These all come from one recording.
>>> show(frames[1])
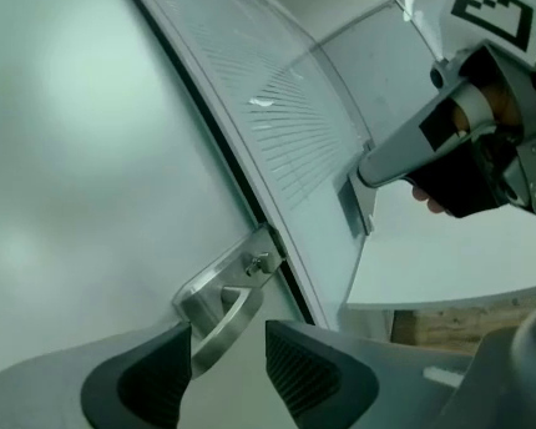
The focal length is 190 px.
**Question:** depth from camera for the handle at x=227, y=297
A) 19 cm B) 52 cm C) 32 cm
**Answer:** A)

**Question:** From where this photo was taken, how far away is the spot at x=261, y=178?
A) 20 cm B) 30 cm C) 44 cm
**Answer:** B)

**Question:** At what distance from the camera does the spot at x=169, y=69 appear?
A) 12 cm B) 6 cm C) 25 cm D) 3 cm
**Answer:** C)

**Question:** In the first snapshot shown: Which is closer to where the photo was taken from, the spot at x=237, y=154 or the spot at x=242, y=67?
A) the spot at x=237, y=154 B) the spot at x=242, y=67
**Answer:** A)

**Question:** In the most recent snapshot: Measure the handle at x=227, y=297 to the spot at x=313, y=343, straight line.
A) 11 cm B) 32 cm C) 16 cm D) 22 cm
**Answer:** C)

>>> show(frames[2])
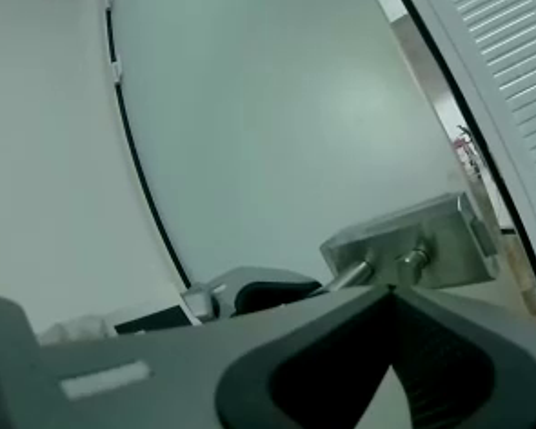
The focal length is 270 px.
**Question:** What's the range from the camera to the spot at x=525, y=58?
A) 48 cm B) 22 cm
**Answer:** B)

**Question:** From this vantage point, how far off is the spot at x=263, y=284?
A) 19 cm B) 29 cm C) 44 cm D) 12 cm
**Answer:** B)

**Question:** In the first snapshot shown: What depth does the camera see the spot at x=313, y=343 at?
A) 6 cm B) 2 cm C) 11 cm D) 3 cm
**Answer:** A)

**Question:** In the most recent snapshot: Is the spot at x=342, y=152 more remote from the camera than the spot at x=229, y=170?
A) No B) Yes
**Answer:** A)

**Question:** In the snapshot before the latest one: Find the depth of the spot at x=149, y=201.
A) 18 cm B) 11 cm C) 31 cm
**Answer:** A)

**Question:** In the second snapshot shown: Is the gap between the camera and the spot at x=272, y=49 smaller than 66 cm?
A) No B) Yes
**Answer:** B)

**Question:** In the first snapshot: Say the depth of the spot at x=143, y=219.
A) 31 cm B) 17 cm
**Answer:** B)

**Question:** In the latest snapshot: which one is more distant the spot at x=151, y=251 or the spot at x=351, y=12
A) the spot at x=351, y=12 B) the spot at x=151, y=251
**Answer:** B)

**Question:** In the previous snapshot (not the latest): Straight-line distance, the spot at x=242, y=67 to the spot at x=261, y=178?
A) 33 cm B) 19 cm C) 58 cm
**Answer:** A)

